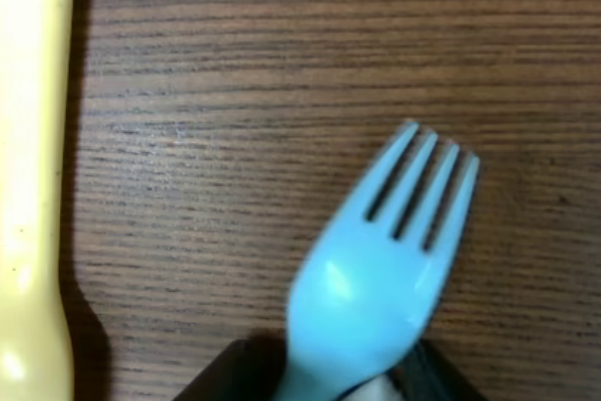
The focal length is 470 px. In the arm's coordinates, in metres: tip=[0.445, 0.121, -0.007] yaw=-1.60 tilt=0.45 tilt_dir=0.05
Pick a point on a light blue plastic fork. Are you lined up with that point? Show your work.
Light blue plastic fork: at (379, 261)
Where the gripper would land: (331, 362)
Offset right in the picture ≈ 0.009 m
Offset up in the picture ≈ 0.021 m
Picture right, in the arm's axes = (cos(yaw), sin(yaw)) = (cos(-1.60), sin(-1.60)) = (-0.029, -1.000)
Picture up, in the arm's axes = (-sin(yaw), cos(yaw)) = (1.000, -0.029)
Move = offset right × picture right + offset up × picture up = 0.009 × (-0.029, -1.000) + 0.021 × (1.000, -0.029) = (0.021, -0.010) m
New position = tip + move = (0.445, 0.121) + (0.021, -0.010) = (0.466, 0.111) m
Length of the move = √(0.021² + (-0.010)²) = 0.023 m
Lined up (within 0.02 m)? 0.023 ≥ 0.02, so no
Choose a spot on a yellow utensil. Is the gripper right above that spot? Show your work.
Yellow utensil: at (22, 153)
Where the gripper would land: (331, 362)
Offset right in the picture ≈ -0.065 m
Offset up in the picture ≈ 0.042 m
Picture right, in the arm's axes = (cos(yaw), sin(yaw)) = (cos(-1.60), sin(-1.60)) = (-0.029, -1.000)
Picture up, in the arm's axes = (-sin(yaw), cos(yaw)) = (1.000, -0.029)
Move = offset right × picture right + offset up × picture up = -0.065 × (-0.029, -1.000) + 0.042 × (1.000, -0.029) = (0.044, 0.064) m
New position = tip + move = (0.445, 0.121) + (0.044, 0.064) = (0.489, 0.185) m
Length of the move = √(0.044² + 0.064²) = 0.078 m
Lined up (within 0.02 m)? 0.078 ≥ 0.02, so no
